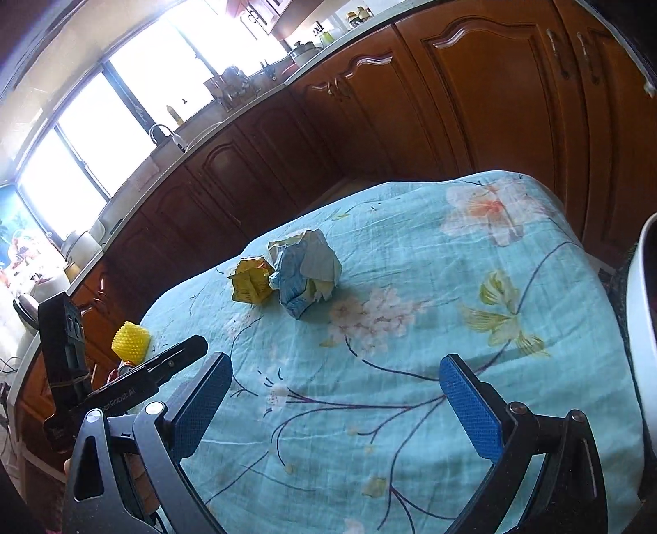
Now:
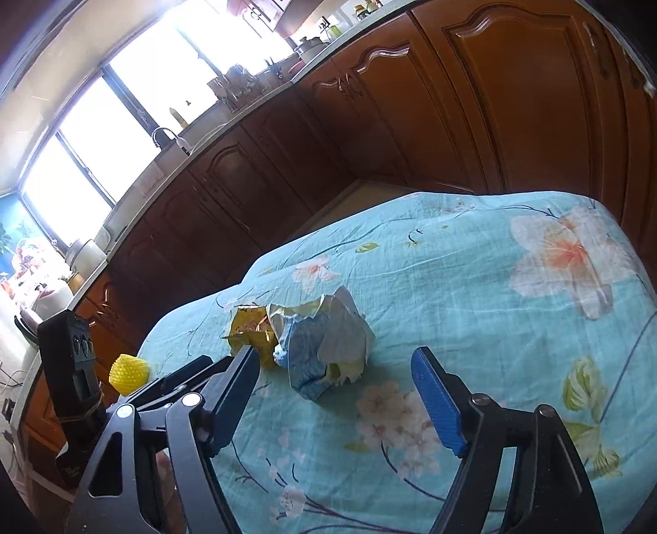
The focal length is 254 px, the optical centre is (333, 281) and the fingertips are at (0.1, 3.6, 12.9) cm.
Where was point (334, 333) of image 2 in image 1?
[311, 254]
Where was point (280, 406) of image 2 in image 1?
[270, 329]
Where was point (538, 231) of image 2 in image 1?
[466, 195]
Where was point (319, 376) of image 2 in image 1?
[301, 291]
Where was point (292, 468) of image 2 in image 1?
[278, 371]
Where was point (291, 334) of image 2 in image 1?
[283, 256]
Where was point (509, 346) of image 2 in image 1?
[436, 265]
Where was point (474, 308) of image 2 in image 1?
[413, 246]
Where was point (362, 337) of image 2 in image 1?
[332, 263]
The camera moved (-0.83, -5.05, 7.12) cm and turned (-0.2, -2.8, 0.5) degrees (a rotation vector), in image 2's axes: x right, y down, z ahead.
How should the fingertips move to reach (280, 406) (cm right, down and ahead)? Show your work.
Same point in image 1: (270, 329)
Lens distortion: too large to triangulate
Estimated depth ≈ 18.1 cm
Right of the camera ≈ -4.2 cm
Down from the camera ≈ 9.9 cm
From the fingertips = (right, down, depth) − fingertips = (-4.2, 9.9, 18.1) − (0.1, 3.6, 12.9) = (-4.3, 6.3, 5.2) cm
Is that point where the fingertips would close? no
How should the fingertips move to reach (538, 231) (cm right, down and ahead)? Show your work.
Same point in image 1: (466, 195)
Lens distortion: too large to triangulate
Estimated depth ≈ 13.8 cm
Right of the camera ≈ 15.1 cm
Down from the camera ≈ -3.7 cm
From the fingertips = (right, down, depth) − fingertips = (15.1, -3.7, 13.8) − (0.1, 3.6, 12.9) = (15.0, -7.3, 0.9) cm
Is that point where the fingertips would close? no
